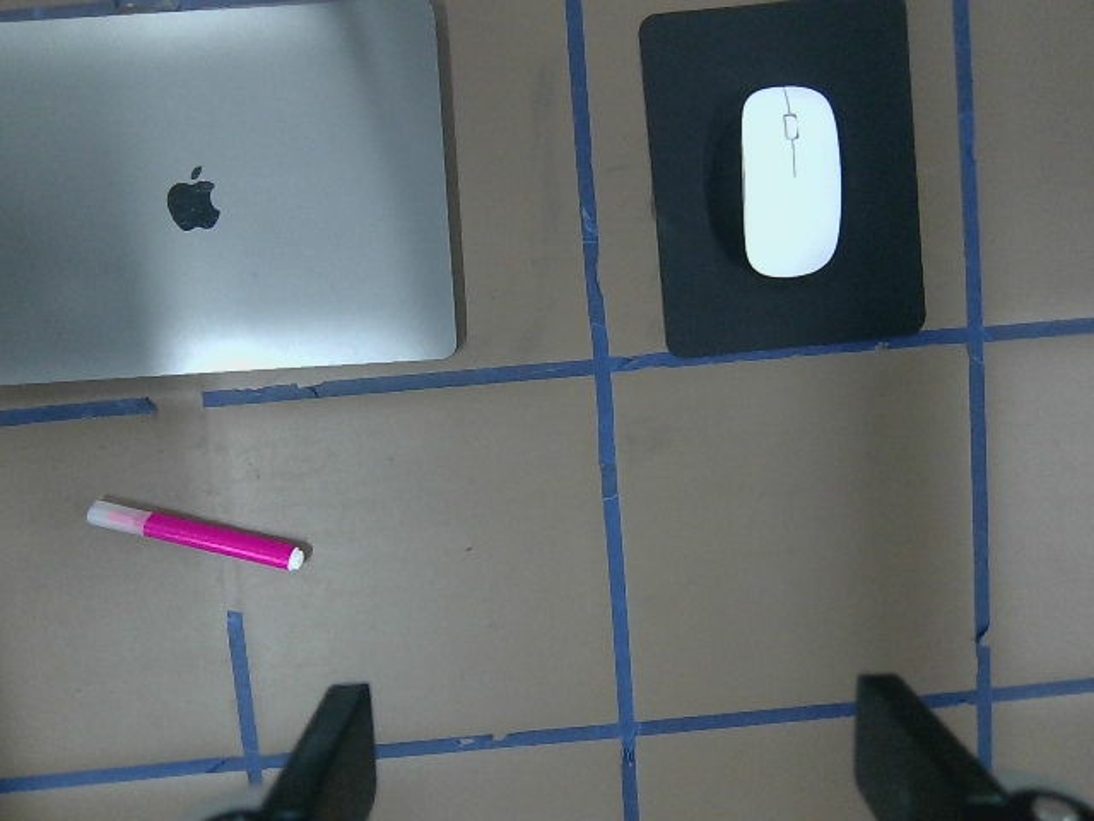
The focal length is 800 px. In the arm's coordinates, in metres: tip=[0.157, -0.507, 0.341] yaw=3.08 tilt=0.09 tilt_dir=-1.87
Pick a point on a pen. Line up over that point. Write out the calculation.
Pen: at (197, 536)
Spot straight below the gripper: (560, 486)
Offset right in the picture ≈ -0.226 m
Offset up in the picture ≈ -0.025 m
Picture right, in the arm's axes = (cos(yaw), sin(yaw)) = (cos(3.08), sin(3.08)) = (-0.998, 0.062)
Picture up, in the arm's axes = (-sin(yaw), cos(yaw)) = (-0.062, -0.998)
Move = offset right · picture right + offset up · picture up = -0.226 · (-0.998, 0.062) + (-0.025) · (-0.062, -0.998) = (0.227, 0.011) m
Goal = tip + move = (0.157, -0.507) + (0.227, 0.011) = (0.384, -0.496) m
Length of the move = √(0.227² + 0.011²) = 0.227 m
Lined up before the move (within 0.02 m)? 0.227 ≥ 0.02, so no
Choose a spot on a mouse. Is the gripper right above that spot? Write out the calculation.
Mouse: at (790, 180)
Spot straight below the gripper: (560, 486)
Offset right in the picture ≈ 0.138 m
Offset up in the picture ≈ 0.183 m
Picture right, in the arm's axes = (cos(yaw), sin(yaw)) = (cos(3.08), sin(3.08)) = (-0.998, 0.062)
Picture up, in the arm's axes = (-sin(yaw), cos(yaw)) = (-0.062, -0.998)
Move = offset right · picture right + offset up · picture up = 0.138 · (-0.998, 0.062) + 0.183 · (-0.062, -0.998) = (-0.149, -0.174) m
Goal = tip + move = (0.157, -0.507) + (-0.149, -0.174) = (0.008, -0.681) m
Length of the move = √((-0.149)² + (-0.174)²) = 0.229 m
Lined up (within 0.02 m)? 0.229 ≥ 0.02, so no
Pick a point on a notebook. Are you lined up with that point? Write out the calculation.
Notebook: at (223, 190)
Spot straight below the gripper: (560, 486)
Offset right in the picture ≈ -0.201 m
Offset up in the picture ≈ 0.185 m
Picture right, in the arm's axes = (cos(yaw), sin(yaw)) = (cos(3.08), sin(3.08)) = (-0.998, 0.062)
Picture up, in the arm's axes = (-sin(yaw), cos(yaw)) = (-0.062, -0.998)
Move = offset right · picture right + offset up · picture up = -0.201 · (-0.998, 0.062) + 0.185 · (-0.062, -0.998) = (0.189, -0.197) m
Goal = tip + move = (0.157, -0.507) + (0.189, -0.197) = (0.346, -0.704) m
Length of the move = √(0.189² + (-0.197)²) = 0.273 m
Lined up (within 0.02 m)? 0.273 ≥ 0.02, so no
